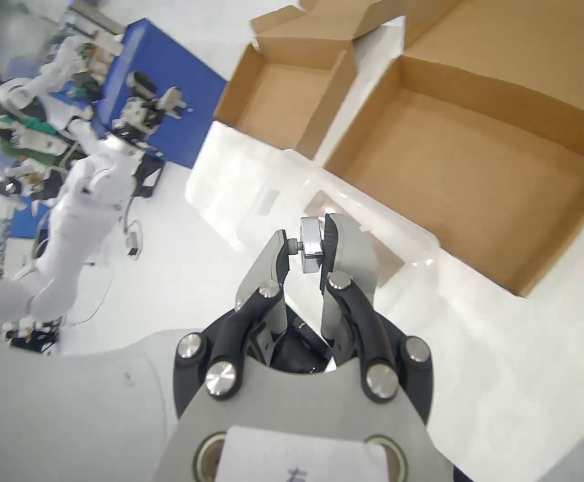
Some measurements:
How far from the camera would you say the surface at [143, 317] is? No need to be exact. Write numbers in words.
One hundred ninety-seven centimetres
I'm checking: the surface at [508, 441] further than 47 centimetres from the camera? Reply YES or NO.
NO
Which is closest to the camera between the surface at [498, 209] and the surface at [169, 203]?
The surface at [498, 209]
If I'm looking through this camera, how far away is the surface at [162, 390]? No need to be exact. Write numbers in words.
Thirty-two centimetres
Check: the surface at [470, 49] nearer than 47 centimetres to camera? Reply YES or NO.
YES
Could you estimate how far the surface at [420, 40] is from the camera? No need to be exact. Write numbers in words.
Thirty-three centimetres
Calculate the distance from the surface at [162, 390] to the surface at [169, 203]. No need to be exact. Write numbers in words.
Two hundred seven centimetres
